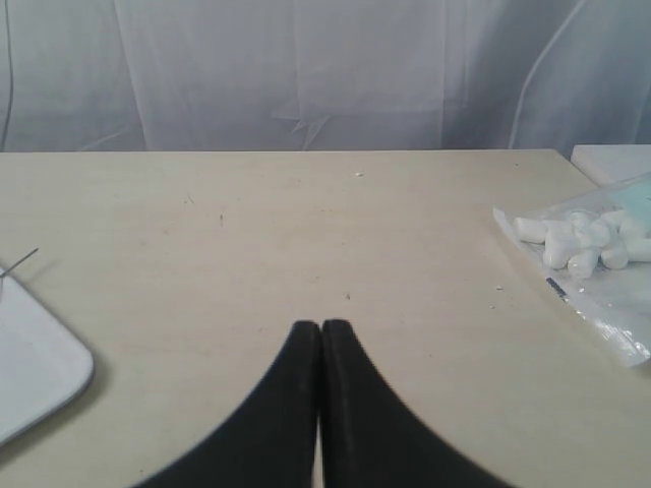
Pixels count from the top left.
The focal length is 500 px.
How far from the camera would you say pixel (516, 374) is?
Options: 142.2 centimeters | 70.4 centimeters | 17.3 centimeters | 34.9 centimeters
34.9 centimeters
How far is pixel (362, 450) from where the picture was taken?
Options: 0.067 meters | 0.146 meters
0.067 meters
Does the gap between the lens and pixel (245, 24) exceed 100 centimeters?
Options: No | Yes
No
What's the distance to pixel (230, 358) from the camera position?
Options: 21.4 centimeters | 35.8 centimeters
35.8 centimeters
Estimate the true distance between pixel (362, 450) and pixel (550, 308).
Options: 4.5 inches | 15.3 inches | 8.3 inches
15.3 inches
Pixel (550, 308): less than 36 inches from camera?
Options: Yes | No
Yes
